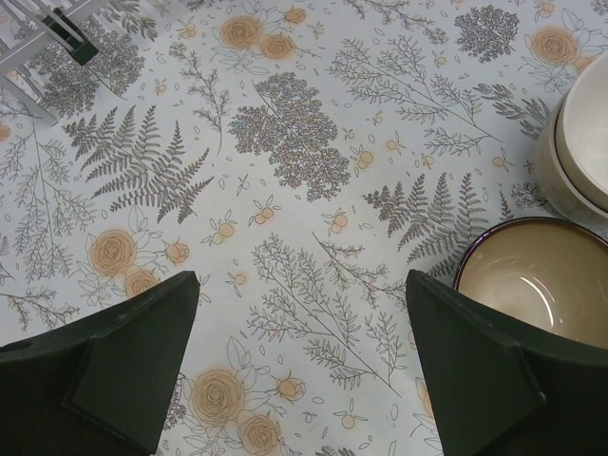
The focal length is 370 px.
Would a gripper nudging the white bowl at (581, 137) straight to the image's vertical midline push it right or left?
left
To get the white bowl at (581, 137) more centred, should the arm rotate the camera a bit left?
no
